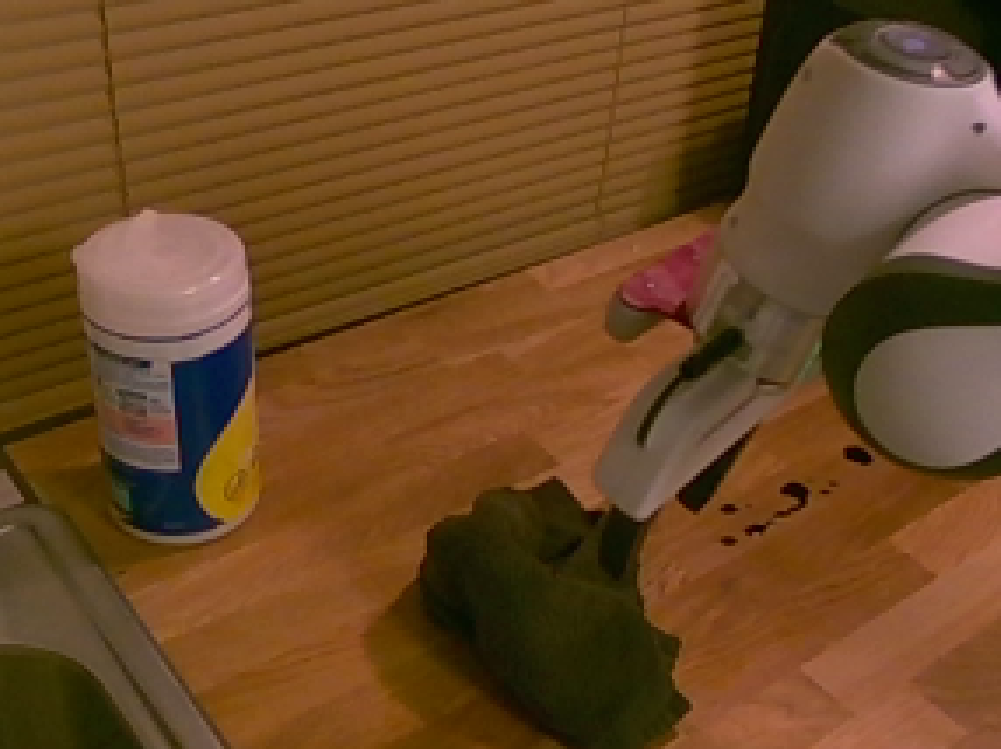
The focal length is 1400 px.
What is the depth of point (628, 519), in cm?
77.5
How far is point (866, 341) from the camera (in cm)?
57.4
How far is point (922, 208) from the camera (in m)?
0.64
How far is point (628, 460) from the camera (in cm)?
69.7
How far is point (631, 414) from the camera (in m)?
0.69
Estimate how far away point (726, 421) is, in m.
0.73
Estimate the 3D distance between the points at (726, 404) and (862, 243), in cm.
10.9
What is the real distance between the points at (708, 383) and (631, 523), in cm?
11.9
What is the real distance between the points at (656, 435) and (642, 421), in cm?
1.0
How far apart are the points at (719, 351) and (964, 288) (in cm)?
15.9
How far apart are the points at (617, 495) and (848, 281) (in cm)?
15.8
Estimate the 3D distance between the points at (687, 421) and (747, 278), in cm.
7.6
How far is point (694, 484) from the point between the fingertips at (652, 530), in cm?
4.2
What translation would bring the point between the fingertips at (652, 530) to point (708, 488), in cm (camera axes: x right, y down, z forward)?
3.5, -2.4, 1.3
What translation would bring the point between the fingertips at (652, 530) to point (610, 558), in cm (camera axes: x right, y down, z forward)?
-2.7, 1.0, -4.1
